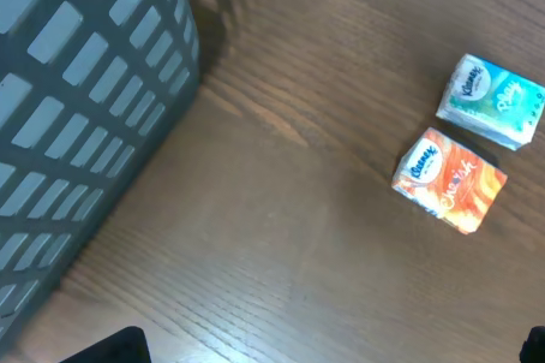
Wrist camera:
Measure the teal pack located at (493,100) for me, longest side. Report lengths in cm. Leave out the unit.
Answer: 7.7
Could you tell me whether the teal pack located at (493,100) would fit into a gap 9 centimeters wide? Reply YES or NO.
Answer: YES
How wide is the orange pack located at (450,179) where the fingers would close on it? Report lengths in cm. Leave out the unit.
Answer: 7.6
